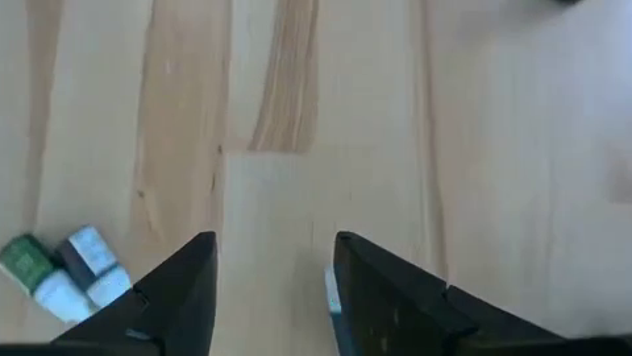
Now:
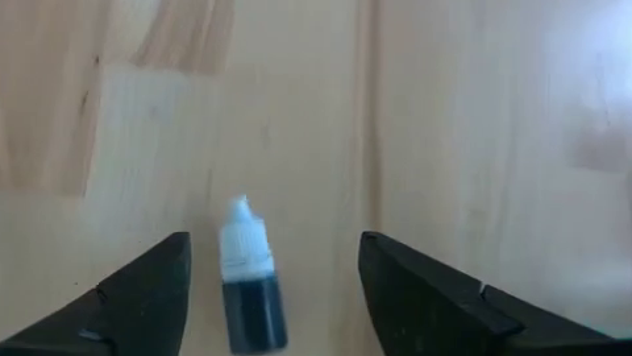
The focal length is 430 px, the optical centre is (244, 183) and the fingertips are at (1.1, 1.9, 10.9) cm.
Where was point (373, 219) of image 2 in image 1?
[440, 260]
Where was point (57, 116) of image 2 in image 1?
[195, 194]
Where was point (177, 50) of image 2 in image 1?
[278, 136]
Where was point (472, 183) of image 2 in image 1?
[521, 224]
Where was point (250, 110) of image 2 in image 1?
[338, 177]
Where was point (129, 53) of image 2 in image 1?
[243, 142]
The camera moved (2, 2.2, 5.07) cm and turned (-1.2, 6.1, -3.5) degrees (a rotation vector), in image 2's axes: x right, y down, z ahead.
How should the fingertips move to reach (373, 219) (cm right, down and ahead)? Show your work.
In image 1: (440, 260)
Lens distortion: small
With the camera's turn undone = (440, 260) rotated by (1.2, -6.1, 3.5) degrees = (382, 258)
Parallax in y = 258 − 219 = 39 px
Pixels from centre = 258 − 183 = 75 px
Depth = (focal length × move down − pixels from centre × move ahead) / parallax = (430 × 2.2 − 75 × 5.07) / 39 = (946 − 380.25) / 39 = 565.75 / 39 = 14.5 cm
Right of the camera = (x − centre x) × depth / focal length = (373 − 244) × 14.5 / 430 = 4.3 cm
Down from the camera = (y − centre y) × depth / focal length = (219 − 183) × 14.5 / 430 = 1.2 cm
Offset = (right, down, depth) − fingertips = (4.3, 1.2, 14.5) − (1.1, 1.9, 10.9) = (3.2, -0.7, 3.6) cm
Between the fingers? no
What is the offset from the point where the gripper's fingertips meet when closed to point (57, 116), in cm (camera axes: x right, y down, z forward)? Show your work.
In image 1: (195, 194)
Lens distortion: small
With the camera's turn undone = (195, 194) rotated by (1.2, -6.1, 3.5) degrees = (148, 181)
Parallax in x = 148 − 57 = 91 px
Pixels from centre = 148 − 244 = -96 px
Depth = (focal length × move right − pixels from centre × move ahead) / parallax = (430 × 2 − (-96) × 5.07) / 91 = (860 − (-486.72)) / 91 = 1346.72 / 91 = 14.8 cm
Right of the camera = (x − centre x) × depth / focal length = (57 − 244) × 14.8 / 430 = -6.4 cm
Down from the camera = (y − centre y) × depth / focal length = (116 − 183) × 14.8 / 430 = -2.3 cm
Offset = (right, down, depth) − fingertips = (-6.4, -2.3, 14.8) − (1.1, 1.9, 10.9) = (-7.5, -4.2, 3.9) cm
Between the fingers? no
